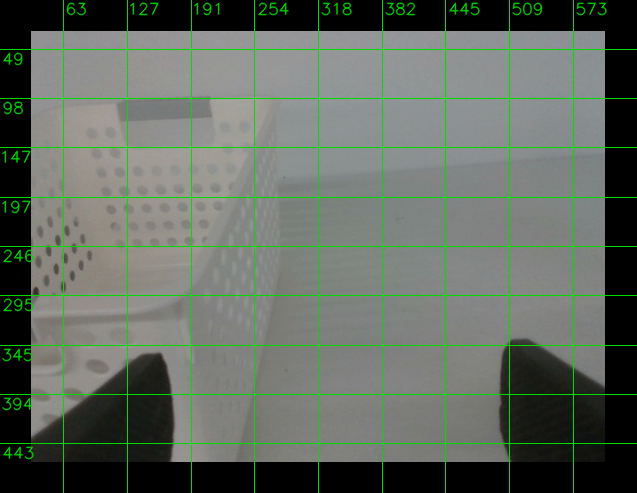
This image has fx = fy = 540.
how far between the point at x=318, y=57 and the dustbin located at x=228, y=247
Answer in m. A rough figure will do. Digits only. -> 0.39
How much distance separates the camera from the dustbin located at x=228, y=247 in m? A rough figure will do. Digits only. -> 0.26
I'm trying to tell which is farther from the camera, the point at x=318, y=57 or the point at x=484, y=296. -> point at x=318, y=57
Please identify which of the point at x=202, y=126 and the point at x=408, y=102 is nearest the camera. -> point at x=202, y=126
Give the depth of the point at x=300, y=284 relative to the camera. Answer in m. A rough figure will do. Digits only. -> 0.47
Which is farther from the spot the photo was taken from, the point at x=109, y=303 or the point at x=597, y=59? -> point at x=597, y=59
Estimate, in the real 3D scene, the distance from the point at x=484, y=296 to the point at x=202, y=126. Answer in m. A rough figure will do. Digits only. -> 0.26
